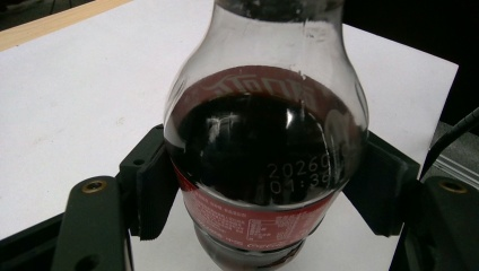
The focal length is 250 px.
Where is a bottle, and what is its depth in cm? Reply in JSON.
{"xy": [267, 110], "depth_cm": 6.8}
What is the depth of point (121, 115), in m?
0.267
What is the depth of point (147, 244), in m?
0.188
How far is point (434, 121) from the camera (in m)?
0.288
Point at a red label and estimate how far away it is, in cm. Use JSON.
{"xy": [253, 229], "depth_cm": 7.7}
